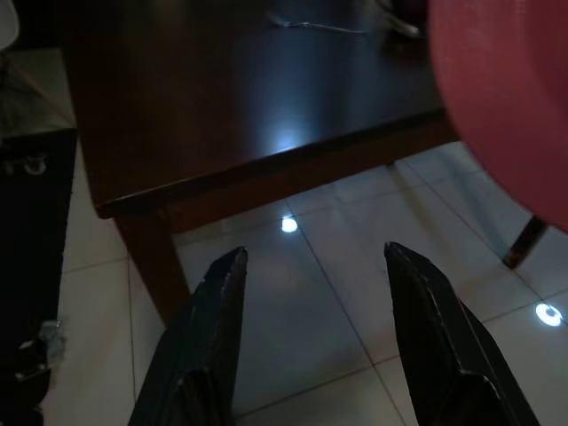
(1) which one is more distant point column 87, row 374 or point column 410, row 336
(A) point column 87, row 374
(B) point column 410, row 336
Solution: A
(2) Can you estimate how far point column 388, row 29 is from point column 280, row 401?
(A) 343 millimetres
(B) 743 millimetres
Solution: B
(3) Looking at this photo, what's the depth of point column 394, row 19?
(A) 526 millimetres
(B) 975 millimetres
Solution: A
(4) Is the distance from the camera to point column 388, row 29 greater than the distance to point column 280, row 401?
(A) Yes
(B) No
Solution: B
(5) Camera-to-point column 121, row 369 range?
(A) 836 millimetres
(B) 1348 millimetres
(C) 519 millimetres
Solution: A
